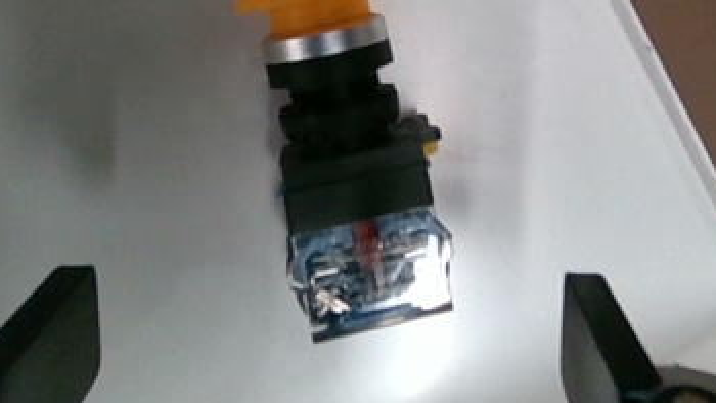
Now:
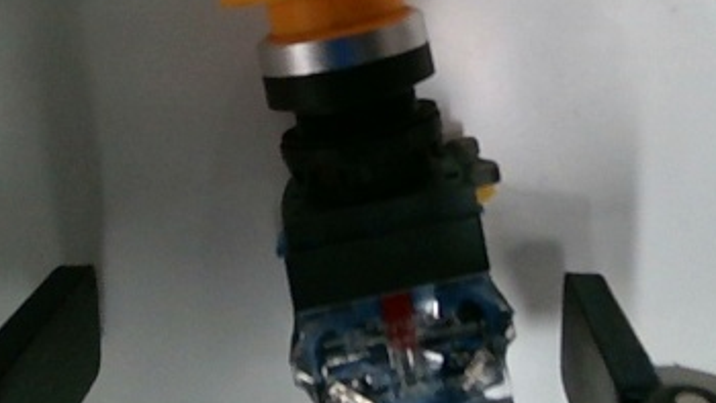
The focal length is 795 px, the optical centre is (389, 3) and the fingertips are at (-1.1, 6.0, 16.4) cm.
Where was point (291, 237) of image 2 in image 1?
[288, 182]
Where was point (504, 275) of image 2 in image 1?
[445, 208]
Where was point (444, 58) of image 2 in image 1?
[402, 52]
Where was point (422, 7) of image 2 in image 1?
[383, 13]
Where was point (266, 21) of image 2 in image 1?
[268, 23]
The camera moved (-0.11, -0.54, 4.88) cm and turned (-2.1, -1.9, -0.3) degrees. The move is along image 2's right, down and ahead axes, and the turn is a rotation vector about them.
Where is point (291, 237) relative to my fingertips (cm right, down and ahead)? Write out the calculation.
In image 1: (288, 182)
Lens distortion: small
Corrected for the turn = (288, 182) rotated by (2.1, 1.9, 0.3) degrees = (314, 151)
Parallax in y = 151 - 237 = -86 px
Pixels from centre = 151 - 3 = 148 px
Depth = (focal length * move down - pixels from centre * move ahead) / parallax = (795 * (-0.54) - 148 * 4.88) / (-86) = (-429.3 - 722.24) / (-86) = -1151.54 / (-86) = 13.4 cm
Right of the camera = (x - centre x) * depth / focal length = (291 - 389) * 13.4 / 795 = -1.7 cm
Down from the camera = (y - centre y) * depth / focal length = (237 - 3) * 13.4 / 795 = 3.9 cm
Offset = (right, down, depth) - fingertips = (-1.7, 3.9, 13.4) - (-1.1, 6.0, 16.4) = (-0.6, -2.1, -3.0) cm
Between the fingers? no
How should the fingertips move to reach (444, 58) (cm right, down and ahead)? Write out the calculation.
In image 1: (402, 52)
Lens distortion: small
Corrected for the turn = (402, 52) rotated by (2.1, 1.9, 0.3) degrees = (428, 23)
Parallax in y = 23 - 58 = -35 px
Pixels from centre = 23 - 3 = 20 px
Depth = (focal length * move down - pixels from centre * move ahead) / parallax = (795 * (-0.54) - 20 * 4.88) / (-35) = (-429.3 - 97.6) / (-35) = -526.9 / (-35) = 15.1 cm
Right of the camera = (x - centre x) * depth / focal length = (444 - 389) * 15.1 / 795 = 1.0 cm
Down from the camera = (y - centre y) * depth / focal length = (58 - 3) * 15.1 / 795 = 1.0 cm
Offset = (right, down, depth) - fingertips = (1.0, 1.0, 15.1) - (-1.1, 6.0, 16.4) = (2.1, -5.0, -1.3) cm
Between the fingers? no
